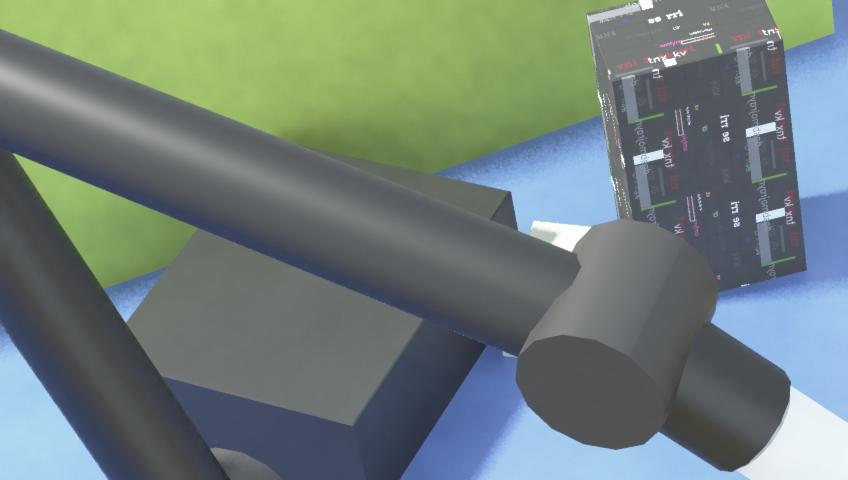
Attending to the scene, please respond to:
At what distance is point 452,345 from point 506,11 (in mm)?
214

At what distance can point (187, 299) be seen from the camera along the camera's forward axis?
5.663ft

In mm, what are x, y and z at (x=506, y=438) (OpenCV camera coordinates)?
(44, 106, 1711)

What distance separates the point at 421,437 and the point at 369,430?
0.065 meters

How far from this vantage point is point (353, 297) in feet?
5.600

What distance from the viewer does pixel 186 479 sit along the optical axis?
59.67 inches

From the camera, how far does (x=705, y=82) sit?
166.9 cm

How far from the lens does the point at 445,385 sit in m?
1.727

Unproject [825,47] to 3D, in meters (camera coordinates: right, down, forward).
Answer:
(0.239, -0.114, 1.909)

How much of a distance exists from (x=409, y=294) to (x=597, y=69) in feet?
1.459

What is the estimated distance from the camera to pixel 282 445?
1678 mm

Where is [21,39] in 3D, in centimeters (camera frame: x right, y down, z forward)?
(-17.2, -8.5, 136.9)

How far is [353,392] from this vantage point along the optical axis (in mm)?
1654

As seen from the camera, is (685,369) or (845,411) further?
(845,411)

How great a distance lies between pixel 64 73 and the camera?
4.427 feet

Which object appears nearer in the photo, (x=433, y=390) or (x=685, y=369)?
(x=685, y=369)

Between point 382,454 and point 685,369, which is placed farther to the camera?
point 382,454

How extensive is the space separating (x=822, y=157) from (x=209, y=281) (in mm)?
366

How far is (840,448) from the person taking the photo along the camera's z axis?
1.299 metres

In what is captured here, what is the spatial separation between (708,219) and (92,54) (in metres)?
0.346

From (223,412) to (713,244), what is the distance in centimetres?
28.3
